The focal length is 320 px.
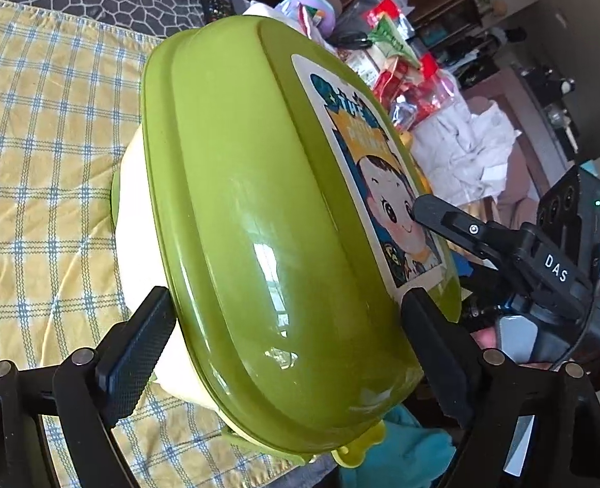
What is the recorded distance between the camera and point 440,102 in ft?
2.105

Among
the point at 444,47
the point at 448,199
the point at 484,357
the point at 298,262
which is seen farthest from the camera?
the point at 444,47

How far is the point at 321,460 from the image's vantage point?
0.318m

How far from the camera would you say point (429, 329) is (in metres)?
0.092

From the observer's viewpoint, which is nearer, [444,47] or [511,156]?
[511,156]

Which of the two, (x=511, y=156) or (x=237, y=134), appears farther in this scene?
(x=511, y=156)

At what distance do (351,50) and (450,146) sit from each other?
0.803 m

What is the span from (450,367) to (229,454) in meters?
0.253

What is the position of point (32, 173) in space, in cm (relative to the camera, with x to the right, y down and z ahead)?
(-22.0, -4.9, 18.9)

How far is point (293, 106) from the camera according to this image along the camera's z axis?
12.5cm

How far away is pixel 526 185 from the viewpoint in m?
1.366

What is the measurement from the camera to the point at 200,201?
11.8 cm

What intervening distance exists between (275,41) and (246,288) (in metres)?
0.123

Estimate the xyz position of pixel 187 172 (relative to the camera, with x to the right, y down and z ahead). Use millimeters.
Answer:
(-46, -28, 121)

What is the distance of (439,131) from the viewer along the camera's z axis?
120.8 centimetres

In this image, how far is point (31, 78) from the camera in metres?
0.192

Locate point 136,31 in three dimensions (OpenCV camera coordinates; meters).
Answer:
(-0.212, -0.267, 0.303)

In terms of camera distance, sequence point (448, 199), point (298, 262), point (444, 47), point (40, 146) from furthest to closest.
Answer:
1. point (444, 47)
2. point (448, 199)
3. point (40, 146)
4. point (298, 262)

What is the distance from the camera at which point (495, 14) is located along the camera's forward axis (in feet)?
7.003

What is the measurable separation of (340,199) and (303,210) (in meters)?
0.019

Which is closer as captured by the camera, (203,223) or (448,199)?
(203,223)

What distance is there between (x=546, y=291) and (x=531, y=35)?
4095 millimetres

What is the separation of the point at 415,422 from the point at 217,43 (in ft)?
2.548
